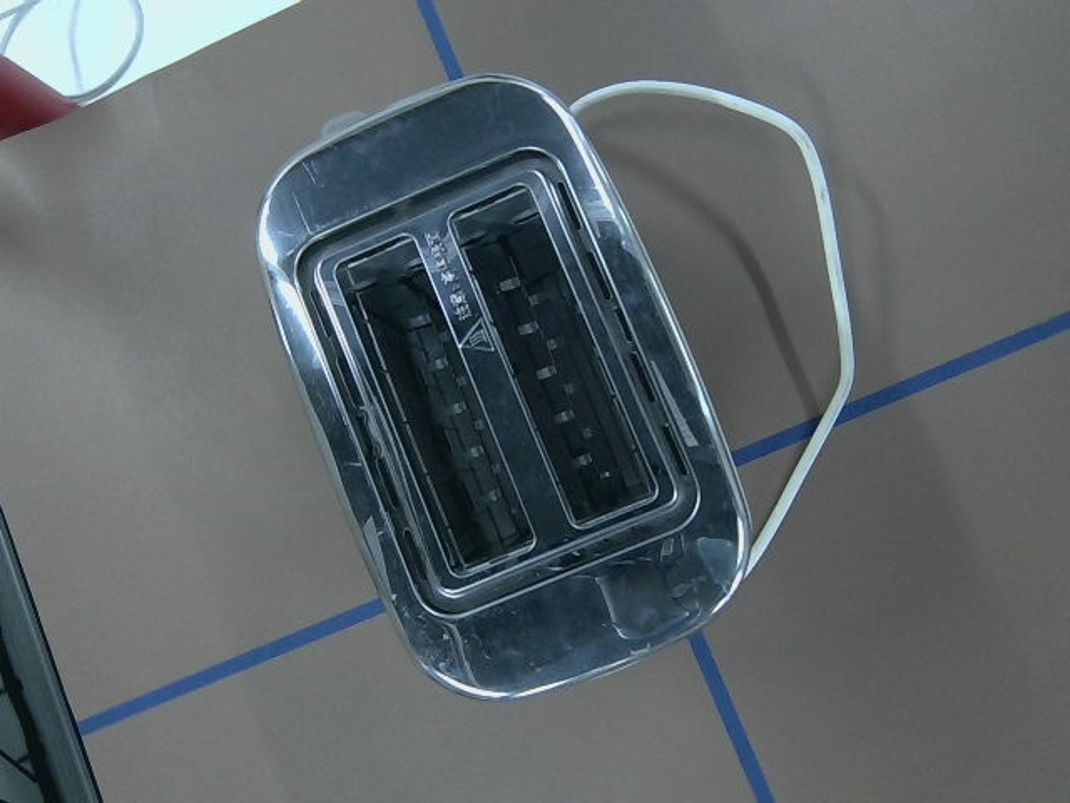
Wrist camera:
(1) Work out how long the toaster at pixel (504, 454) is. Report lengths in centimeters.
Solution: 25
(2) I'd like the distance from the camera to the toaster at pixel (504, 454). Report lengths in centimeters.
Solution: 31
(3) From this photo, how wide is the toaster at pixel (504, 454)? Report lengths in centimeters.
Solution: 15
